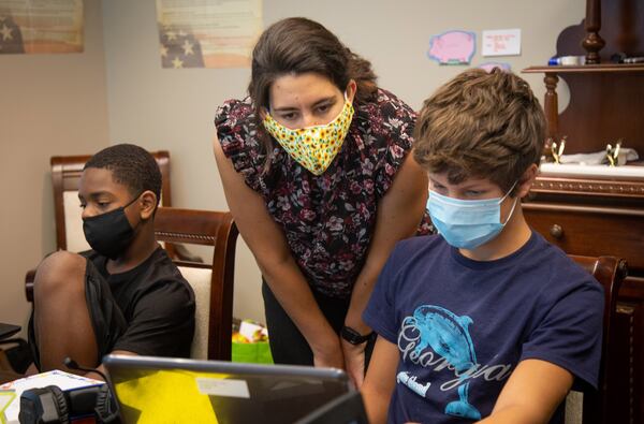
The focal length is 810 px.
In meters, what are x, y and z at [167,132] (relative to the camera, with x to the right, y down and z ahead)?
(-0.72, -0.37, 3.81)

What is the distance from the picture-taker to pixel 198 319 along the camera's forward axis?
6.12 feet

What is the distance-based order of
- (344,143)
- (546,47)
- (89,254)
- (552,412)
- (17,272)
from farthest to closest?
(17,272) > (546,47) > (89,254) > (344,143) > (552,412)

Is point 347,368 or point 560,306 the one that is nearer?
point 560,306

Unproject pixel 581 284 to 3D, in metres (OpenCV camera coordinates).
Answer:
(0.38, 0.11, 1.18)

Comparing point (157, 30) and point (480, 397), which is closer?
point (480, 397)

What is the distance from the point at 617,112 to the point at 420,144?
5.21ft

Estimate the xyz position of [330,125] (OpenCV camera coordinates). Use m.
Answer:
(0.01, -0.16, 1.50)

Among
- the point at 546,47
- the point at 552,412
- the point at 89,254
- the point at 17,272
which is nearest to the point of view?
the point at 552,412

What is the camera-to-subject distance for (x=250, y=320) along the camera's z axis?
3.60m

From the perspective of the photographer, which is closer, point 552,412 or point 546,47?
point 552,412

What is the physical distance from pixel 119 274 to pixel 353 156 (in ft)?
2.27

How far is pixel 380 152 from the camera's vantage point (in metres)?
1.61

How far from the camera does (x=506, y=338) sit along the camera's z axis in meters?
1.20

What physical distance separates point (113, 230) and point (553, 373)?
116cm

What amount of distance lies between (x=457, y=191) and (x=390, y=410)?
392 millimetres

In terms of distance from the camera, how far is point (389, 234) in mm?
1655

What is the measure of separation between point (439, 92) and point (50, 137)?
2.72 meters

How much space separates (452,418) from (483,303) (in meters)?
0.18

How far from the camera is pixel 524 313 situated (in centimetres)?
120

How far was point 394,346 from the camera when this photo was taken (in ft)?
4.56

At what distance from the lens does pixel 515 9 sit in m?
2.83

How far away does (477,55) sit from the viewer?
293cm
